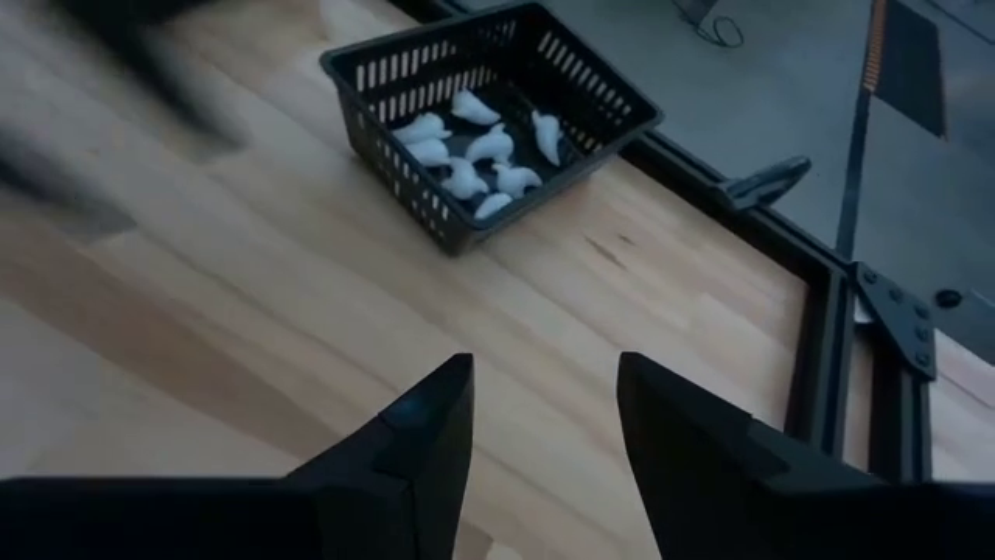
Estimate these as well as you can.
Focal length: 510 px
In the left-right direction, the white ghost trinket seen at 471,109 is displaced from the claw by 2.9cm left.
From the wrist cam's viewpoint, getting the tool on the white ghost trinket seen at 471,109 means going up.
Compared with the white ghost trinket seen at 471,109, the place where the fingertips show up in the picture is lower.
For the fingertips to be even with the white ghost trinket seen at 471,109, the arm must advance 22.4cm.
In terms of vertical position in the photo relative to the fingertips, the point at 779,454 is further down.
